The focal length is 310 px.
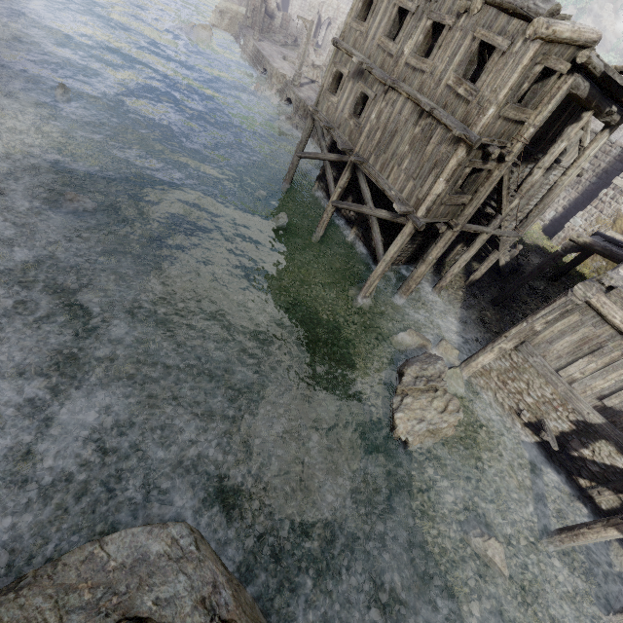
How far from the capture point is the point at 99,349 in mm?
8680

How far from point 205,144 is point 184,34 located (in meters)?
26.7

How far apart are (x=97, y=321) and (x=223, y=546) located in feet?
22.8

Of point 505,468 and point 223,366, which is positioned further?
point 505,468

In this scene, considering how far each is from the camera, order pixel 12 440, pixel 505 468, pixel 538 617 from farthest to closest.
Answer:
pixel 505 468
pixel 538 617
pixel 12 440

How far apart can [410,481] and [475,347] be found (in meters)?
7.33

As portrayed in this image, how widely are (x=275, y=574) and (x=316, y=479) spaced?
7.27ft

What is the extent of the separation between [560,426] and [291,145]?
23696mm

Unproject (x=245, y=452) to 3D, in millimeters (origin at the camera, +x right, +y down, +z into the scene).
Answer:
(-1739, 3722, 8242)

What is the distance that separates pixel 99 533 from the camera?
6160mm

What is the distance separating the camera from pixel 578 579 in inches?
339

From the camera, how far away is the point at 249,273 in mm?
13164

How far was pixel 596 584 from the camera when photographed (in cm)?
862

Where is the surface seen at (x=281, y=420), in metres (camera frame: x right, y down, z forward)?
(-0.88, 3.20, 9.20)

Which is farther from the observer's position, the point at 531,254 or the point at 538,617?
the point at 531,254

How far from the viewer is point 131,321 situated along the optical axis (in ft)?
31.7

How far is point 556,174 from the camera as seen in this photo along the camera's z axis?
16.2 m

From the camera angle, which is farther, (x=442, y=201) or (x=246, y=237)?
(x=246, y=237)

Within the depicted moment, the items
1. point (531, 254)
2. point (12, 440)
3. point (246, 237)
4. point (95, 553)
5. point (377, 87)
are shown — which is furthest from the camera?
point (531, 254)

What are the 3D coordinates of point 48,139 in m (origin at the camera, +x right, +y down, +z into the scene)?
(-12.05, -7.86, 14.26)

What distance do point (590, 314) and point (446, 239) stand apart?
17.4 feet

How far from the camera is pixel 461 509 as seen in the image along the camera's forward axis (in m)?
9.08

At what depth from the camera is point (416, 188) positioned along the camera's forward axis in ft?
36.4
